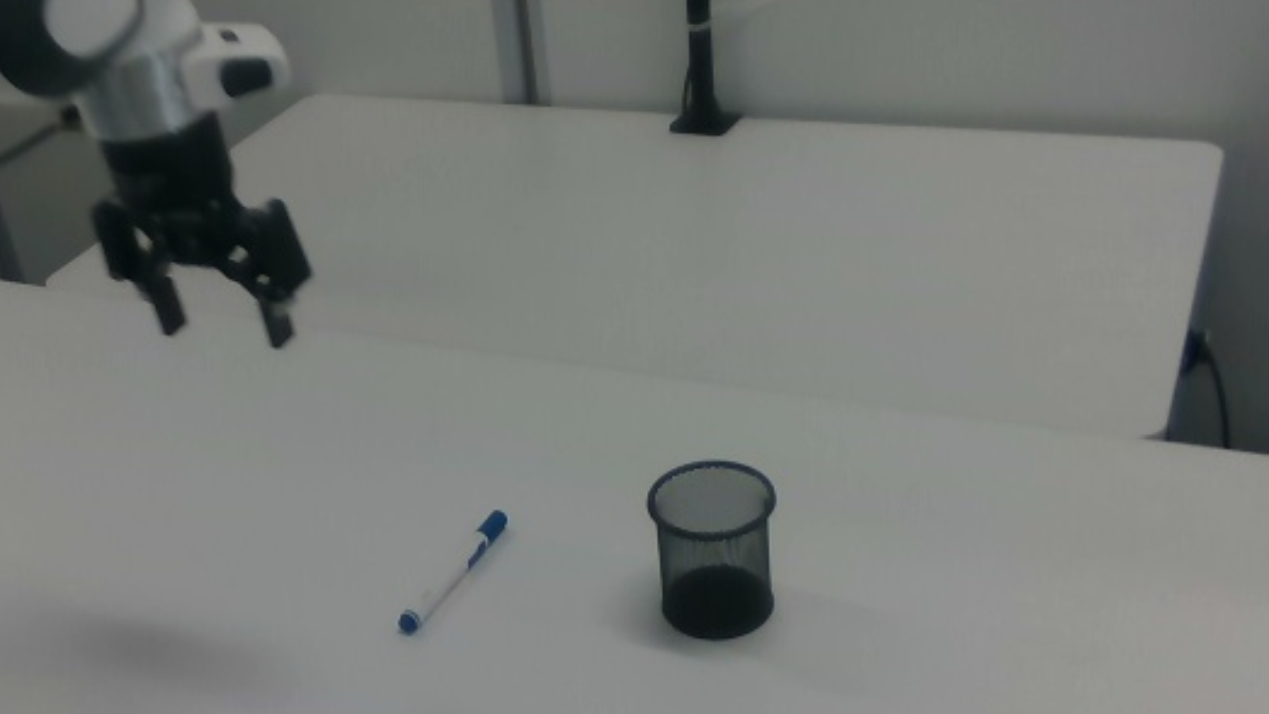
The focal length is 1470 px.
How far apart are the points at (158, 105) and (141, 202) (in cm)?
7.1
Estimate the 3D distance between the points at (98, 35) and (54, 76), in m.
0.034
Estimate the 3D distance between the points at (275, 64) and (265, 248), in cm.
11.5
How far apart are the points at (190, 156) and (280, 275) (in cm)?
9.3
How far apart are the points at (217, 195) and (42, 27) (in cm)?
19.0
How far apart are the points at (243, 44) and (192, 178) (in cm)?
8.7
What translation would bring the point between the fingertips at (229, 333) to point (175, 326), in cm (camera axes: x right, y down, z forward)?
-4.0, -0.6, 1.6
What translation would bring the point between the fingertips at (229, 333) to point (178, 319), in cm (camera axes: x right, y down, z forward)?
-3.9, -1.1, 1.7
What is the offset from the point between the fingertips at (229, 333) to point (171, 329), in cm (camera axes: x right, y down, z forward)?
-4.3, -0.4, 1.1
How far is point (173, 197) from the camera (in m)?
0.917
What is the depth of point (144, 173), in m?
0.908
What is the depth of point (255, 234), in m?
0.932
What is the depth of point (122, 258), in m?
1.004
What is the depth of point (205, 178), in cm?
92.1
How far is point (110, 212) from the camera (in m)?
0.981
